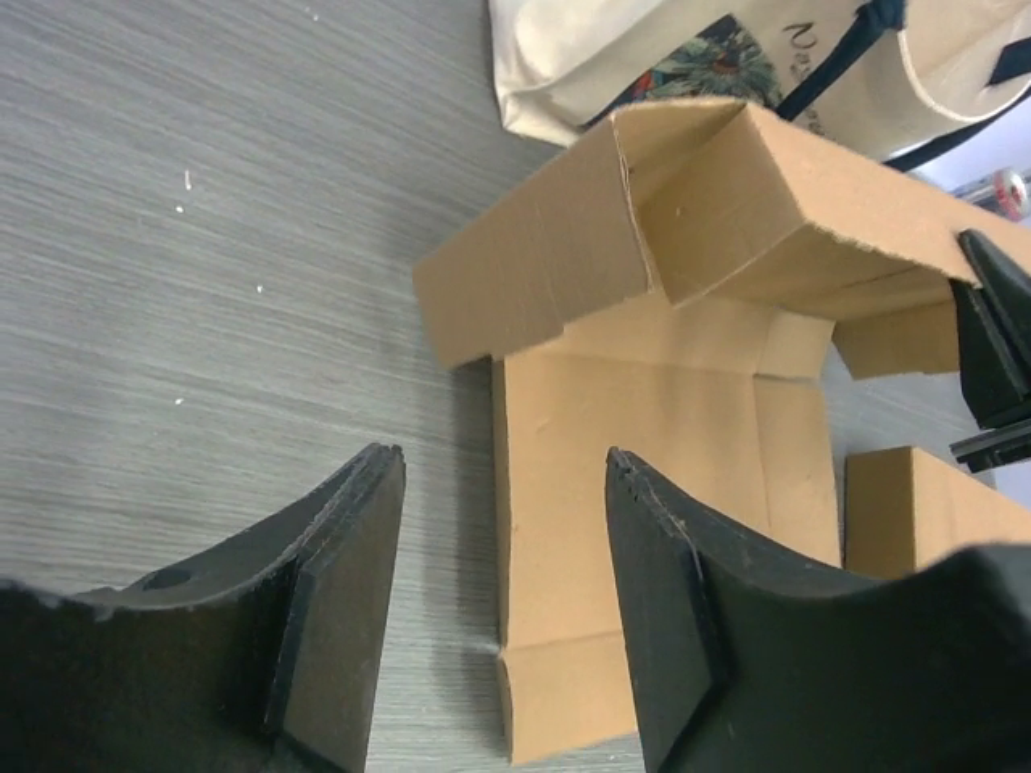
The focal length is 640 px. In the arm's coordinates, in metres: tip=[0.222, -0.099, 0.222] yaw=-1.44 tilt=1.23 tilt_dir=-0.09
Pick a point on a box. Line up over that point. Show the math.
Box: pixel (743, 245)
Going straight down, the gripper lands at: (292, 526)
Error right in the picture: about 0.108 m
Error up in the picture: about 0.093 m
Picture right, in the arm's axes = (cos(yaw), sin(yaw)) = (cos(-1.44), sin(-1.44)) = (0.130, -0.991)
Picture up, in the arm's axes = (-sin(yaw), cos(yaw)) = (0.991, 0.130)
Move = error right * picture right + error up * picture up = 0.108 * (0.130, -0.991) + 0.093 * (0.991, 0.130) = (0.106, -0.095) m
Target = tip + move = (0.222, -0.099) + (0.106, -0.095) = (0.328, -0.194) m
Distance to move = sqrt(0.106^2 + (-0.095)^2) = 0.142 m
Lined up already (within 0.02 m)? 0.142 >= 0.02, so no
